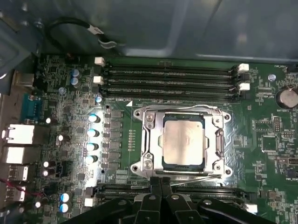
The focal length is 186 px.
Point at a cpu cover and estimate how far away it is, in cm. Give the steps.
Pixel: (150, 140)
Edges: (141, 145), (223, 144)
Size in the image = sqrt((223 - 141)^2 + (145 - 144)^2) = 82 px
Real size: about 8.2 cm
Depth = focal length * real size / size in the image = 186 * 8.2 / 82 = 18.6 cm
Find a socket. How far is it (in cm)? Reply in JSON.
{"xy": [186, 108], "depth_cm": 19.4}
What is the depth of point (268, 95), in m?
0.20
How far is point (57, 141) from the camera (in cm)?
18.4
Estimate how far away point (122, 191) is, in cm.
17.6
